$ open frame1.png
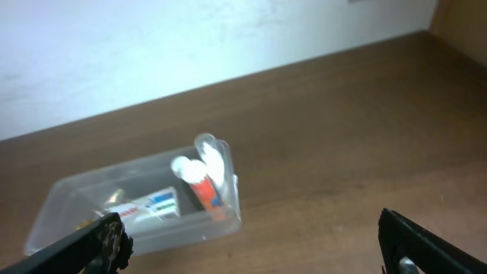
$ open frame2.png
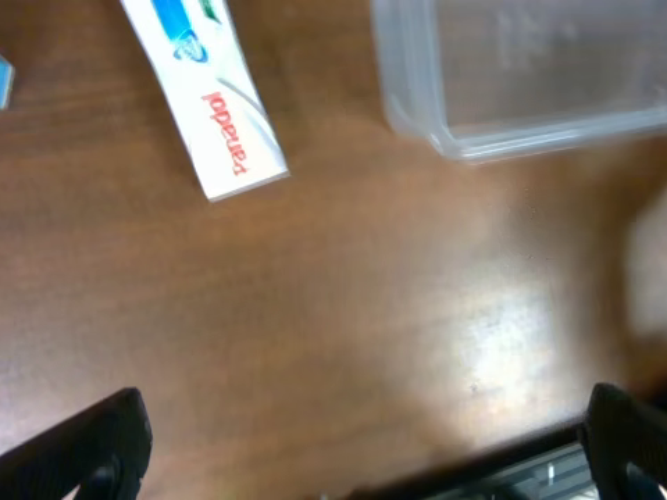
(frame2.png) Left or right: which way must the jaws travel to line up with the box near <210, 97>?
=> left
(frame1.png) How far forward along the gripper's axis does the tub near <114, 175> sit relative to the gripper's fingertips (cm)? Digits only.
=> 29.9
